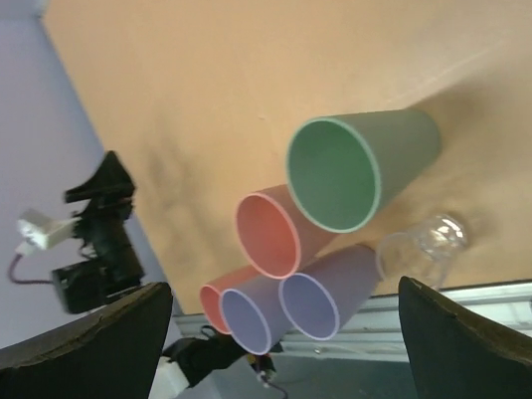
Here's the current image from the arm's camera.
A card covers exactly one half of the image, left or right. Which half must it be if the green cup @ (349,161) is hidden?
Right
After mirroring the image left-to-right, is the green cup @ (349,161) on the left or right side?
Left
